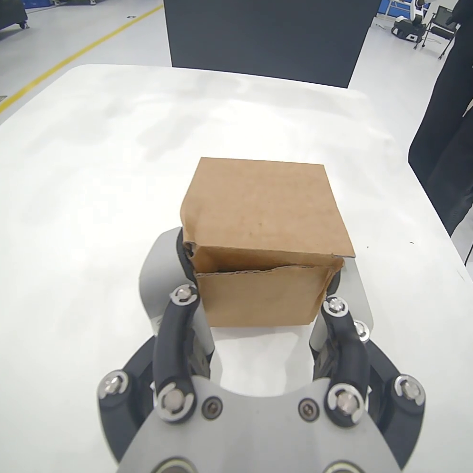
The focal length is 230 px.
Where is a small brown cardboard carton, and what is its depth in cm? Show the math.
Location: (266, 241)
Edges: (184, 242), (350, 242)
Apparent size = 350 - 184 = 166 px
True size ≈ 7.2 cm
Depth = focal length × true size / apparent size = 230 × 7.2 / 166 = 10.0 cm
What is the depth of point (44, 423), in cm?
12.3
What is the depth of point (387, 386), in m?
0.07
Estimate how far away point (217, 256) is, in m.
0.10
